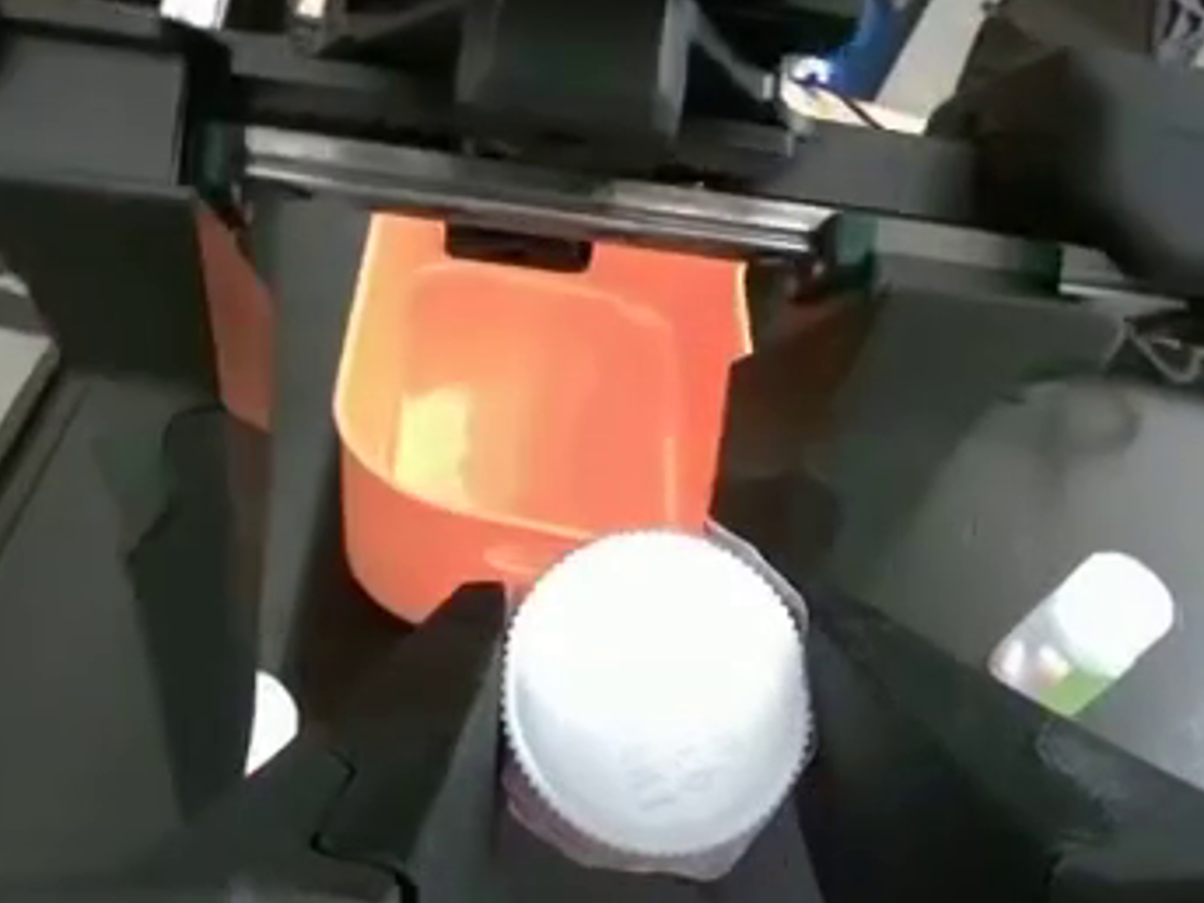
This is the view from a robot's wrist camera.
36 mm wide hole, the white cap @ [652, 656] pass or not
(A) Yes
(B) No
A
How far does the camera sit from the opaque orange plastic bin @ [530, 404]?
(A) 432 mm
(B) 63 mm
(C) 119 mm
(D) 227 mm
A
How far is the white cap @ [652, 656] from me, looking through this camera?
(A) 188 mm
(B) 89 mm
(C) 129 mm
B
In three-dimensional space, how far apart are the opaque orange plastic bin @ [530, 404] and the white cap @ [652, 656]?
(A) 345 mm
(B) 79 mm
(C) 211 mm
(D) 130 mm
A
